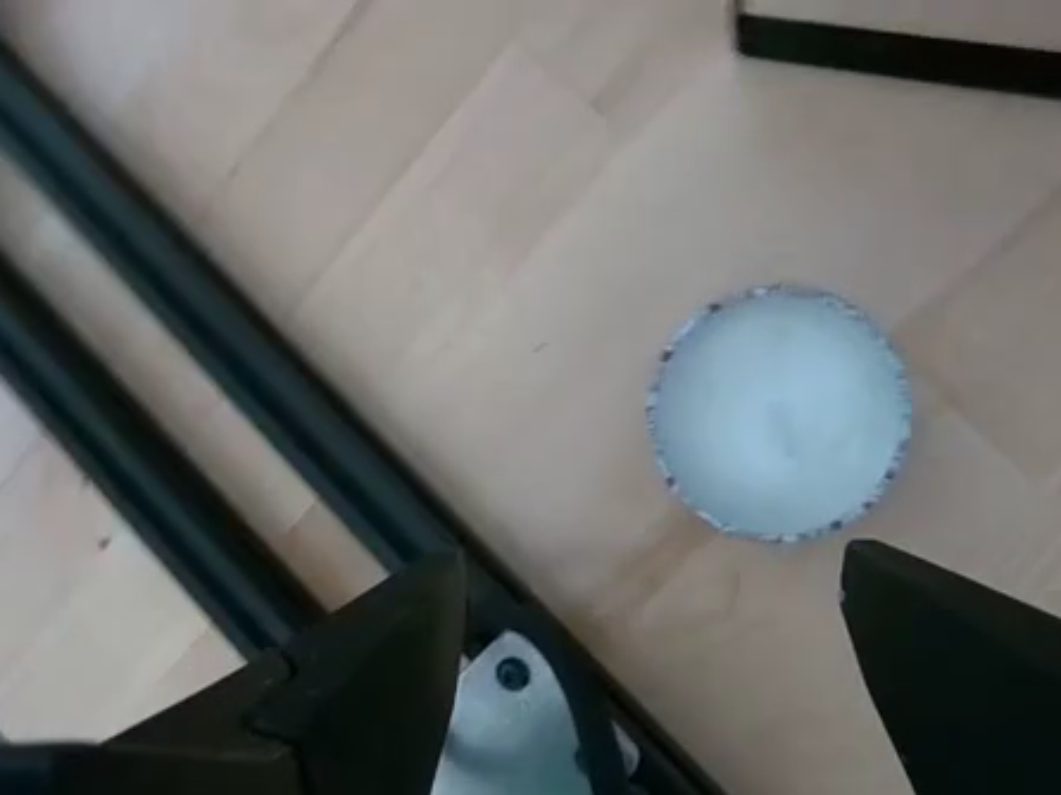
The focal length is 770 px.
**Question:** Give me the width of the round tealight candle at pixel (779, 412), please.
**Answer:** Roughly 5.8 centimeters

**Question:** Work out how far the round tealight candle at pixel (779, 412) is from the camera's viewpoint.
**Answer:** Roughly 17.5 centimeters

